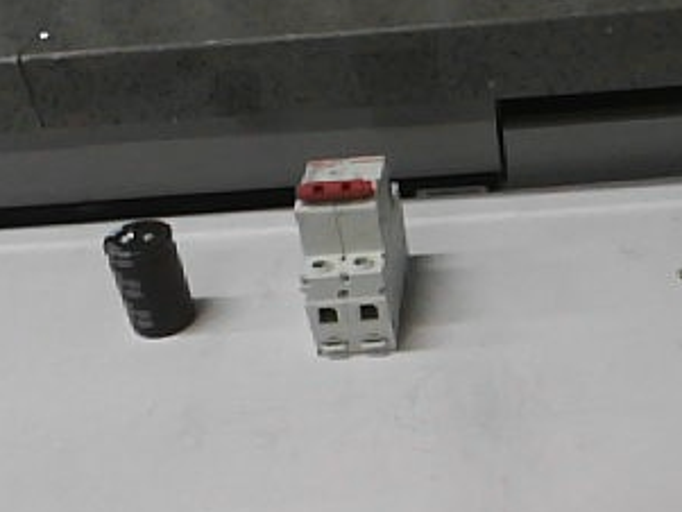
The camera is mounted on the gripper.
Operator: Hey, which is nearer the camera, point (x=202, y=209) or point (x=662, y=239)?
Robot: Going with point (x=662, y=239).
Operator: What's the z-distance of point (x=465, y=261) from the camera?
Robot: I'd estimate 531 mm.
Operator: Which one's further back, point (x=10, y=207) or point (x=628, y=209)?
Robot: Point (x=10, y=207) is more distant.
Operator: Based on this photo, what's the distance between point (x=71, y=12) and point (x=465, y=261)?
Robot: Approximately 253 mm.
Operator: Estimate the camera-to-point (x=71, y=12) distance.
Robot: 619 mm, roughly.
